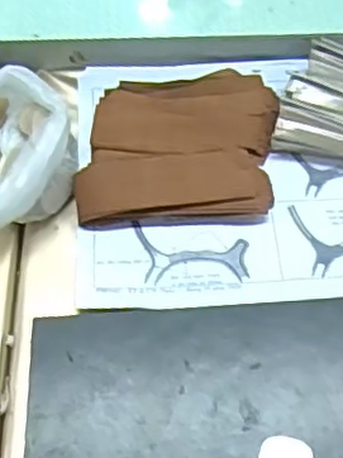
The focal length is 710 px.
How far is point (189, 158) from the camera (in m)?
0.51
